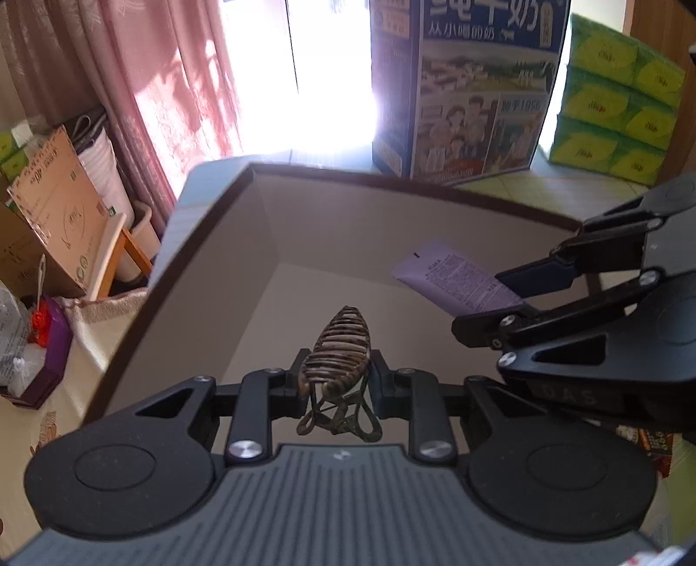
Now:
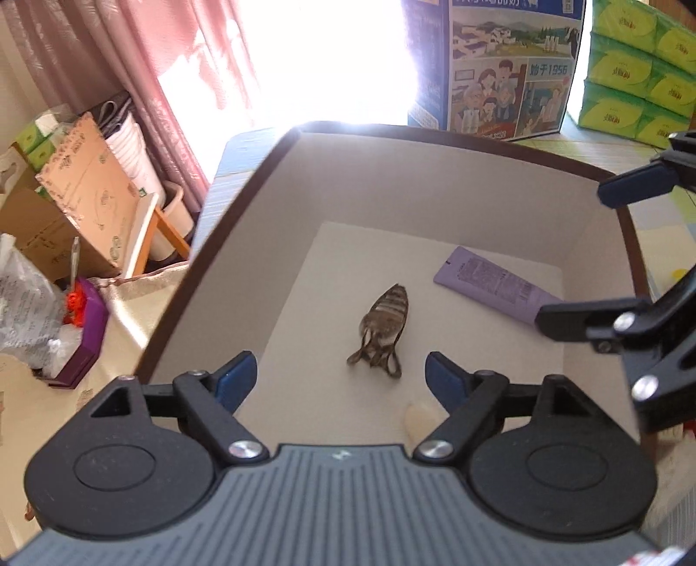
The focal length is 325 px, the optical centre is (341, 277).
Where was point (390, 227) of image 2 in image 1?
[346, 272]
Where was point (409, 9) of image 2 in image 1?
[380, 41]
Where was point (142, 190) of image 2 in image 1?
[112, 209]
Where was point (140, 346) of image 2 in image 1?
[101, 371]
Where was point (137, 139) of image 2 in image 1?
[110, 156]
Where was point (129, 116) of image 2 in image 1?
[103, 132]
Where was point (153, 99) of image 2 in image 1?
[128, 116]
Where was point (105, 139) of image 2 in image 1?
[77, 155]
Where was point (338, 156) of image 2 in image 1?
[292, 199]
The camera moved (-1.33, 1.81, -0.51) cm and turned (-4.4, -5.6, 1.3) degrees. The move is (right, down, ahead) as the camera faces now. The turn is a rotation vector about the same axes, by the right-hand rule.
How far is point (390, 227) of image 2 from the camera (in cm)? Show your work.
In image 1: (346, 272)
Lens distortion: small
Corrected for the turn = (346, 272) rotated by (4.4, 5.6, -1.3) degrees = (378, 246)
Shift in y = 246 − 227 = 19 px
Pixels from centre = 246 − 277 = -31 px
Depth = (focal length × move down − pixels from centre × move ahead) ÷ shift = (325 × 1.81 − (-31) × (-0.51)) ÷ 19 = (588.25 − 15.81) ÷ 19 = 572.44 ÷ 19 = 30.1 cm
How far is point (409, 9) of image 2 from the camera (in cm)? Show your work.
In image 1: (380, 41)
Lens distortion: too large to triangulate
Estimated depth ≈ 25.1 cm
